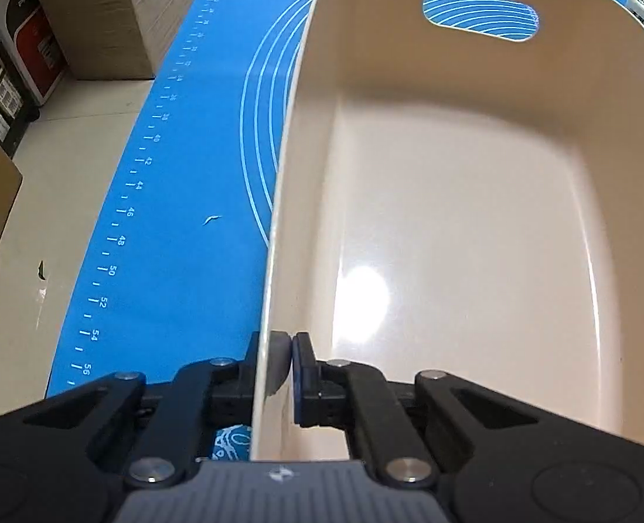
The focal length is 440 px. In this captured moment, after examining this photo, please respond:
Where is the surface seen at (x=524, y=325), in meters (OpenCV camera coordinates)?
(0.115, 0.037, 0.226)

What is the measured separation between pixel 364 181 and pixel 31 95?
97.5cm

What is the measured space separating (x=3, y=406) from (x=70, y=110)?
27.33 inches

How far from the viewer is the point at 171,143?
0.27 metres

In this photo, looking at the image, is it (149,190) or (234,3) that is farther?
(234,3)

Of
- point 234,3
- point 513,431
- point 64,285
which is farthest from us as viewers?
point 64,285

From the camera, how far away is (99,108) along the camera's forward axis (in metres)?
0.88

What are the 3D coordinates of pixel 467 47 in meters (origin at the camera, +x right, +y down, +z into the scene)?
(0.101, -0.141, 0.257)

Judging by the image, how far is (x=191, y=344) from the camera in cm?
21.8

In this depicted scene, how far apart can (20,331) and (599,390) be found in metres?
0.83

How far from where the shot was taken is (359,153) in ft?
0.88

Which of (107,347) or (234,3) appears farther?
(234,3)

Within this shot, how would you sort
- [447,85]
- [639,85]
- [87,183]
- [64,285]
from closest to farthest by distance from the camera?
[639,85] → [447,85] → [64,285] → [87,183]

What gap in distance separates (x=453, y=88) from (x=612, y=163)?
12.4 centimetres

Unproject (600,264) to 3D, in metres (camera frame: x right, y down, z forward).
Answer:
(0.179, 0.004, 0.238)

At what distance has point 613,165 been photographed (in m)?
0.23

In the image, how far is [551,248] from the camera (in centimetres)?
24.7

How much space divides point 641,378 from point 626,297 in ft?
0.17

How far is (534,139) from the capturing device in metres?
0.28

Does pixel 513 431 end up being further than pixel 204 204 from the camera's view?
No

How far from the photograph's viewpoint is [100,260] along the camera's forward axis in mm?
236

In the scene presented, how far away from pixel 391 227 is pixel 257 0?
26.0 cm

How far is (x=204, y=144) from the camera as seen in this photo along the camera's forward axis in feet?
0.90
